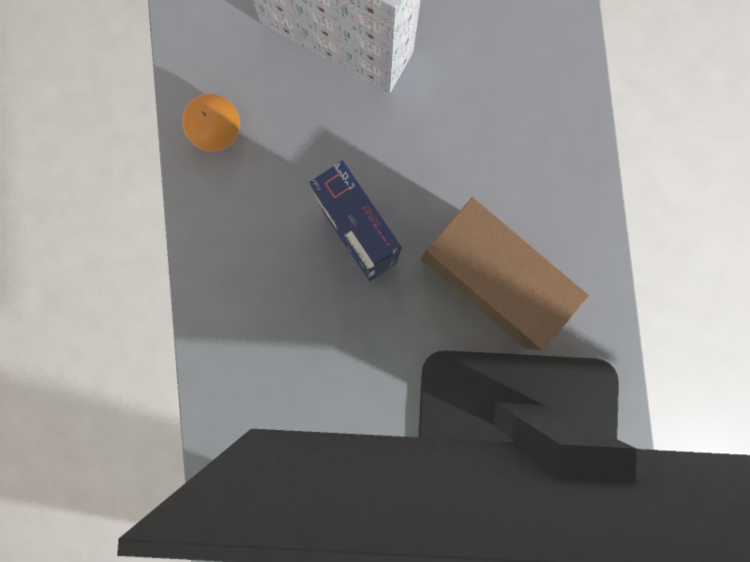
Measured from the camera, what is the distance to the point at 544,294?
69.4 centimetres

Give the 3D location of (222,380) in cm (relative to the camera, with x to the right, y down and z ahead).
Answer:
(-17.2, 11.2, 77.6)

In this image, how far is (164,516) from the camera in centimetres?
35.8

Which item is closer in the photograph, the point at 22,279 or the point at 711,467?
the point at 711,467

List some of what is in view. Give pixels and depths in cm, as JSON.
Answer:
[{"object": "monitor", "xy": [463, 483], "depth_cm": 47.1}]

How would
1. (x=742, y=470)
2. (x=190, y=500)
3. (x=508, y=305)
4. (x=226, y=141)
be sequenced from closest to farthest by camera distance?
(x=190, y=500), (x=742, y=470), (x=508, y=305), (x=226, y=141)

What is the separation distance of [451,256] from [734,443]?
1342 mm

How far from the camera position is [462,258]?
27.42 inches

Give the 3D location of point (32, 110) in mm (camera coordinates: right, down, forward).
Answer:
(-865, -432, 1739)

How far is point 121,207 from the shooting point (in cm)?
172.3

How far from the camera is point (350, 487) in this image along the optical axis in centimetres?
44.3

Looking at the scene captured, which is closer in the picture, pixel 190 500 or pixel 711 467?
pixel 190 500

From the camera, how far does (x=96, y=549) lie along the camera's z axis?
5.474ft

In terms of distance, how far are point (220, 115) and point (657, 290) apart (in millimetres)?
1316

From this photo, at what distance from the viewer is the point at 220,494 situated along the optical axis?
410mm

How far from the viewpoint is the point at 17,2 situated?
175.7 centimetres

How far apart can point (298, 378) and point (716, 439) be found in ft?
4.347

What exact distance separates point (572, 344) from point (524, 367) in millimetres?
63
